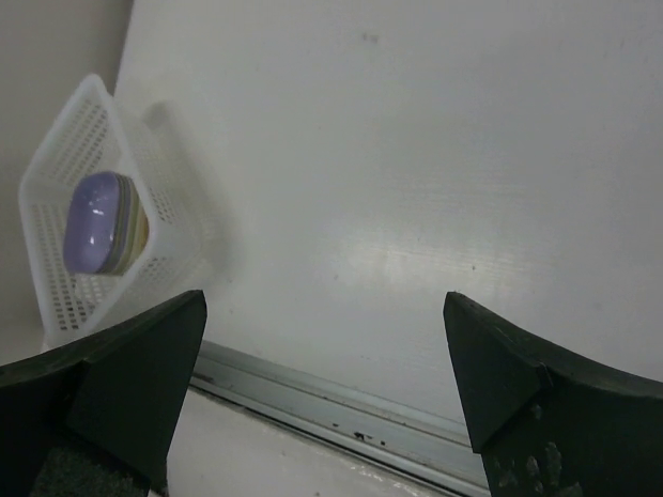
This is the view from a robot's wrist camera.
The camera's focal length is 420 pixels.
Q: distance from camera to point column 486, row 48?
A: 39.2 cm.
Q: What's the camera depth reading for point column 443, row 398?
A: 36.9 cm.
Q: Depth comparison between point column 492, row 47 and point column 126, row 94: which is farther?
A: Point column 126, row 94.
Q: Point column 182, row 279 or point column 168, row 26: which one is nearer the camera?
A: Point column 182, row 279.
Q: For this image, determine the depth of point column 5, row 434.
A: 6.2 cm.
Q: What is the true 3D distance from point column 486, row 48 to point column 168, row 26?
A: 55.5 cm.
